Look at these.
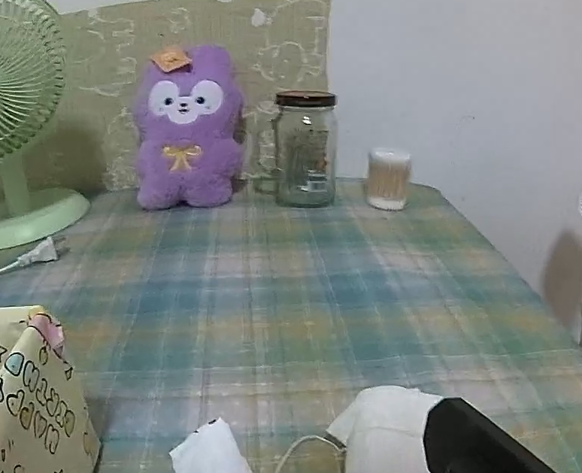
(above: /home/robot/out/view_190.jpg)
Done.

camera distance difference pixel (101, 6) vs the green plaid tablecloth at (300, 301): 18.4 centimetres
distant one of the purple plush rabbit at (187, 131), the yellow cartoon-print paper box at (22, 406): The purple plush rabbit
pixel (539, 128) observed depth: 68.3 centimetres
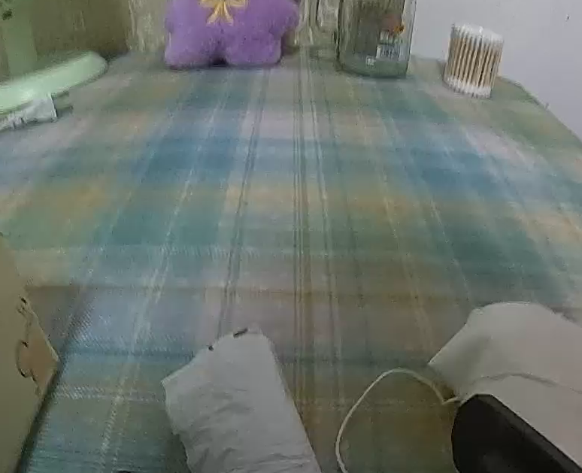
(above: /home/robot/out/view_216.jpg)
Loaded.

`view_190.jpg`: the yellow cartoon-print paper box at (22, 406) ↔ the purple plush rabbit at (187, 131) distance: 44.8 centimetres
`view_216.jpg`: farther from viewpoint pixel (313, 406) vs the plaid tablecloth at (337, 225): The plaid tablecloth at (337, 225)
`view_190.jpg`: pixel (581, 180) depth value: 72.1 centimetres
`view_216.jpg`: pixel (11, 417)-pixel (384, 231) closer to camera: Pixel (11, 417)
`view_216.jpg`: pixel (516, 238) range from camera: 23.0 centimetres
